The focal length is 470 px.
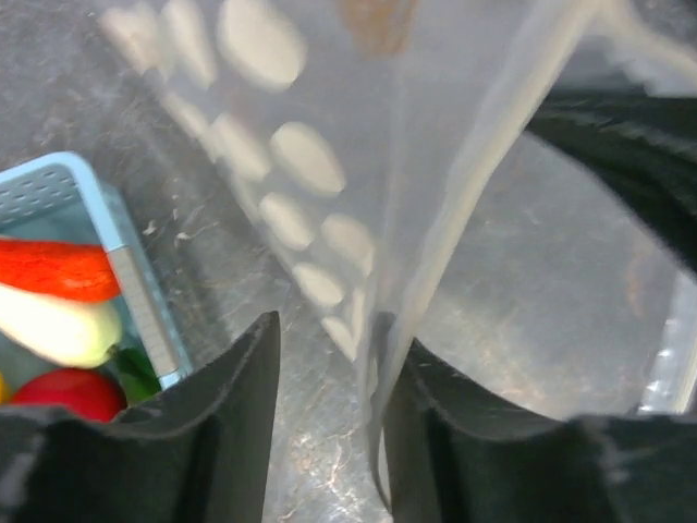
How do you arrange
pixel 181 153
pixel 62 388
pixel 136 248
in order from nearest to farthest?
pixel 62 388
pixel 136 248
pixel 181 153

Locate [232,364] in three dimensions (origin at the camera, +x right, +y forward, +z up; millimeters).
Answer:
(-24, 98, -22)

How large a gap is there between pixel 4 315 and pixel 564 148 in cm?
33.0

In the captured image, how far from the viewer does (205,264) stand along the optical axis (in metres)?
0.355

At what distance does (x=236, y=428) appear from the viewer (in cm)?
7.2

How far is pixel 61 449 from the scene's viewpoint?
0.106 ft

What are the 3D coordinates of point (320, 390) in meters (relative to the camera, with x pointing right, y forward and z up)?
(-0.022, 0.364, -0.100)

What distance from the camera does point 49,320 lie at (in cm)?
29.3

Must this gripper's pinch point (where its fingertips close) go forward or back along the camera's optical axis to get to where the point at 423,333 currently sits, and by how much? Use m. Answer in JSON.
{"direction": "forward", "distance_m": 0.221}

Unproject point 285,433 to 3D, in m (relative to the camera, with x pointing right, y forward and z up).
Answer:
(-0.049, 0.363, -0.133)

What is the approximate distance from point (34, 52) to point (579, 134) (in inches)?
15.10

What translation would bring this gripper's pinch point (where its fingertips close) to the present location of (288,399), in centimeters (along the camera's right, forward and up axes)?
(-4.0, 21.3, -8.8)

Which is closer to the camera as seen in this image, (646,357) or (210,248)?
(210,248)

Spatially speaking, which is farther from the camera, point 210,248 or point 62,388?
point 210,248

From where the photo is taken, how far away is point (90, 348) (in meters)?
0.305

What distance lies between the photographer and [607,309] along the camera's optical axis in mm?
382

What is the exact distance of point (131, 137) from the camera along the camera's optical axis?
34.8cm

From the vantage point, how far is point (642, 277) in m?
0.383

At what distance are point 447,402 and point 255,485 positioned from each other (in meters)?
0.041

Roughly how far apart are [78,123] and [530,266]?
14.31 inches

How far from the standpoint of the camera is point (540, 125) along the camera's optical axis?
14.0 centimetres

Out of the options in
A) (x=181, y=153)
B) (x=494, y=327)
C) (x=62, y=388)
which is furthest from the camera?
(x=494, y=327)

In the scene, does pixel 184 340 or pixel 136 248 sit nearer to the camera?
pixel 136 248

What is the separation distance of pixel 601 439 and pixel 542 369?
378 mm

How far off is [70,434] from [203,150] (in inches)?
13.63

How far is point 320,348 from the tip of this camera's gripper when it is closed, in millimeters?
220

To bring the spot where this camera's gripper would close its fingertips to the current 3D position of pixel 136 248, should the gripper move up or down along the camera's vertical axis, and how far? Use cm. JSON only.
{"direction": "up", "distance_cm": 2.8}
